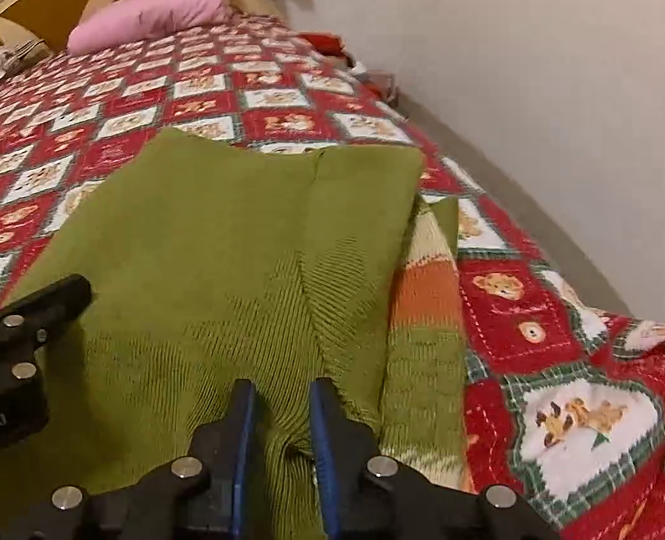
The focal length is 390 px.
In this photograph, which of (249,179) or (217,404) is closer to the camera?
(217,404)

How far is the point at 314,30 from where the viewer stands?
1625 mm

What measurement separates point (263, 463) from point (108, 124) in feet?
1.610

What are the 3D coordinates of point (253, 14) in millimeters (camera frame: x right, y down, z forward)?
(-294, -1091, 1380)

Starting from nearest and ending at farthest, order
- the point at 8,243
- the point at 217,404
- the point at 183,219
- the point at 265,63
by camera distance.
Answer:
the point at 217,404 < the point at 183,219 < the point at 8,243 < the point at 265,63

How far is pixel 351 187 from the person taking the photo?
0.202 m

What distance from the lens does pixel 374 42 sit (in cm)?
170.5

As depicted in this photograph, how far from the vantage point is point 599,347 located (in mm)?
214

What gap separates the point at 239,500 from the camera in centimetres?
6.6

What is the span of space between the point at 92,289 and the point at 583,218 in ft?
4.089

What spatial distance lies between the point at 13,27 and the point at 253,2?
3.695 ft

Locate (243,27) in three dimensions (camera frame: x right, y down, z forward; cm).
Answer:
(-24.8, -75.9, 102.7)

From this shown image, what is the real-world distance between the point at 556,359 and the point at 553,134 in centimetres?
112.5

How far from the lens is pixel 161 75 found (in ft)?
1.974

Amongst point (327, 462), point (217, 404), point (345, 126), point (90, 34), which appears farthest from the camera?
point (90, 34)

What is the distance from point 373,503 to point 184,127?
42.0 centimetres

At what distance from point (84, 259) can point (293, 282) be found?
10.6cm

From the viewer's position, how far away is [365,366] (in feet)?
0.425

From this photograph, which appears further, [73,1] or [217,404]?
[73,1]

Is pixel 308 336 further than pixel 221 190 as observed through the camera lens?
No

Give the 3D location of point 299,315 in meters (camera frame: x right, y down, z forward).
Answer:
(-0.012, 0.017, 0.146)

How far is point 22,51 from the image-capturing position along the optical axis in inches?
41.40

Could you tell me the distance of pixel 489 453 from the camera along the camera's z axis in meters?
0.147
